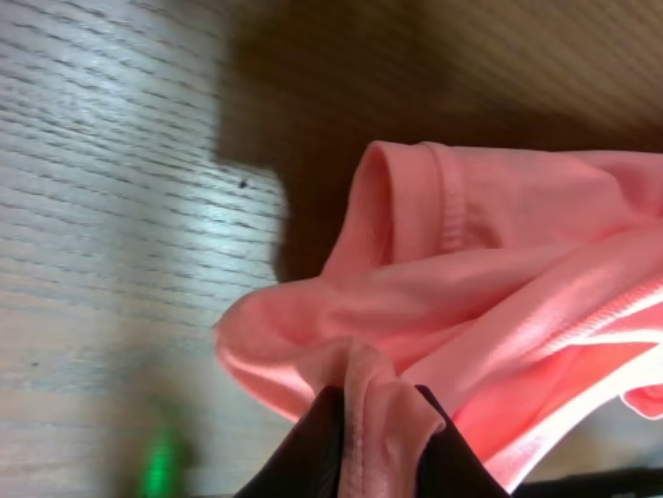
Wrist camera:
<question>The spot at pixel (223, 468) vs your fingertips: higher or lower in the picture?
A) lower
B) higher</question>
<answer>A) lower</answer>
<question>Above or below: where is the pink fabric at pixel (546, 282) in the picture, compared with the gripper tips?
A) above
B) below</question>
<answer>A) above</answer>
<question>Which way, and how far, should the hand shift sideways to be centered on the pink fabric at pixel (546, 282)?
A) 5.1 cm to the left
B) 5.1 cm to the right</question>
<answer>B) 5.1 cm to the right</answer>
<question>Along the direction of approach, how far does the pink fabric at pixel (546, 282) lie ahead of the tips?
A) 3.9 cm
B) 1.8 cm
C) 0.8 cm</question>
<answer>A) 3.9 cm</answer>
